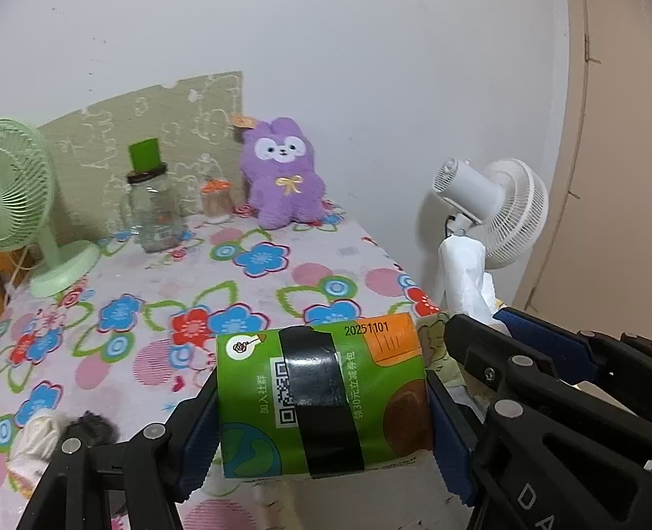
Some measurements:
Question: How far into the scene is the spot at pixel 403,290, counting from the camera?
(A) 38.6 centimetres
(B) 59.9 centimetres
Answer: (A)

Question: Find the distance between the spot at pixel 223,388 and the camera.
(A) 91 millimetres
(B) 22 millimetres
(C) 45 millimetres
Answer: (A)

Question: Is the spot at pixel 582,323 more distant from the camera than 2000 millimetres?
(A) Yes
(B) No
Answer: (B)

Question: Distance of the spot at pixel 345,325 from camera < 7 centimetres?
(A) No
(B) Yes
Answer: (A)

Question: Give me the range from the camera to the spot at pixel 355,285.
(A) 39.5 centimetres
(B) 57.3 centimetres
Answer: (A)

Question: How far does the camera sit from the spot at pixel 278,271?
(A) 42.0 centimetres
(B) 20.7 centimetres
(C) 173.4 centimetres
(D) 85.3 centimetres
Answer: (A)

